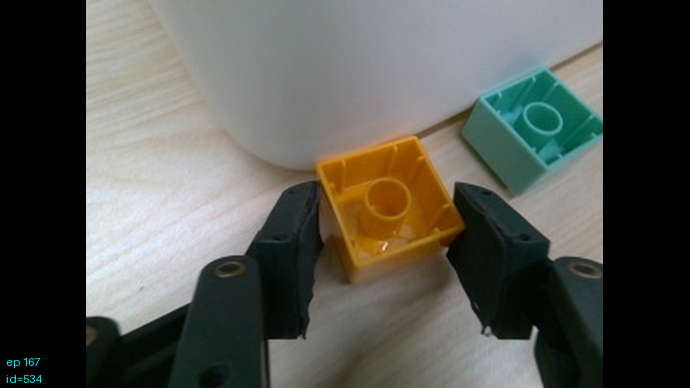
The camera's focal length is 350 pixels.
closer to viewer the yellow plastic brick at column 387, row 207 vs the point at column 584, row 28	The yellow plastic brick at column 387, row 207.
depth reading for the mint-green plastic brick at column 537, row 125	11.7 centimeters.
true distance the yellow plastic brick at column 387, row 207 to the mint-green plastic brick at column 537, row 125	6.4 centimeters.
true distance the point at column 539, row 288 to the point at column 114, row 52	17.3 centimeters.
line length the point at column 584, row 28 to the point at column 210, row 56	12.3 centimeters.
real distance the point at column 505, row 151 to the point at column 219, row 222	9.5 centimeters.
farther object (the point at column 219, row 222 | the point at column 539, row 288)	The point at column 219, row 222.
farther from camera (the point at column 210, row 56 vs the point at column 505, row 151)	The point at column 505, row 151.
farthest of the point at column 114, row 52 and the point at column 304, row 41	The point at column 114, row 52.
